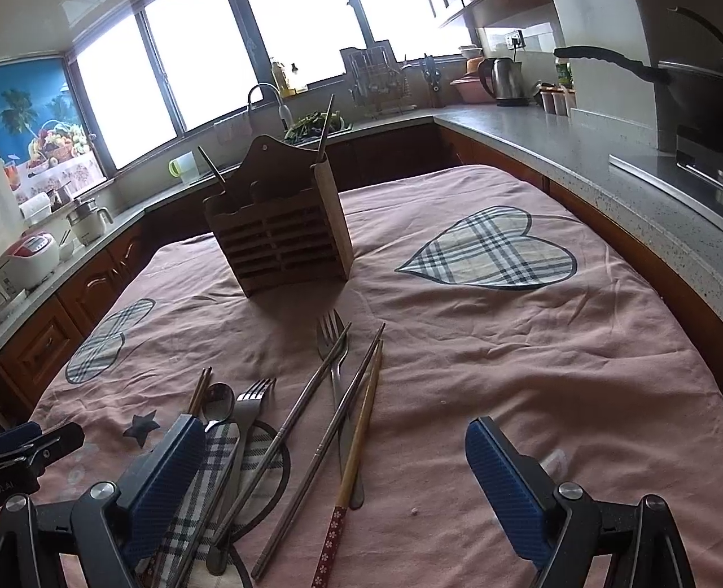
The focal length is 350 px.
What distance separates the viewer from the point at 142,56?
158.4 centimetres

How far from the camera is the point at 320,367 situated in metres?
0.280

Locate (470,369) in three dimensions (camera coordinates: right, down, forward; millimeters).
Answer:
(78, 53, 236)

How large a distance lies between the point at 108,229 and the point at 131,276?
299mm

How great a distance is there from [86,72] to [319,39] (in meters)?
1.745

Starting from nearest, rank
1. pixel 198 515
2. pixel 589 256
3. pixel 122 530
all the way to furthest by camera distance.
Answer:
pixel 122 530, pixel 198 515, pixel 589 256

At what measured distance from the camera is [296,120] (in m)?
1.721

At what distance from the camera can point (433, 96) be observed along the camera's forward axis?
1533 millimetres

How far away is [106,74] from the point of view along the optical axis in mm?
1600

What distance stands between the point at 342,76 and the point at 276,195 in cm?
181.9

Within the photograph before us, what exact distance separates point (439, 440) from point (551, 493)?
0.141 meters

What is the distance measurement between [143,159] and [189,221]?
3.316ft

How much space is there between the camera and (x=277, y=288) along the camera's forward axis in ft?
1.398

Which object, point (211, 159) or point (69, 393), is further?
point (211, 159)

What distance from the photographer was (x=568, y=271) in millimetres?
303

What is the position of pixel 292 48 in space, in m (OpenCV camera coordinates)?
(-0.375, -1.498, 1.693)

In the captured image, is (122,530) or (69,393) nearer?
(122,530)

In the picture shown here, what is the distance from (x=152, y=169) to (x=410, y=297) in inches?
88.44

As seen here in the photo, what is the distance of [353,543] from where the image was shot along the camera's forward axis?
6.21 inches

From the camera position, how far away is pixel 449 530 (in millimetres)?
150

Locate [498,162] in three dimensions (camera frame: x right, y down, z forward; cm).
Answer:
(32.0, -30.8, 72.6)

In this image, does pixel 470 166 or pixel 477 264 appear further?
pixel 470 166

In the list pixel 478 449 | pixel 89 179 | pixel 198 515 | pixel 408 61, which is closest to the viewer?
pixel 478 449
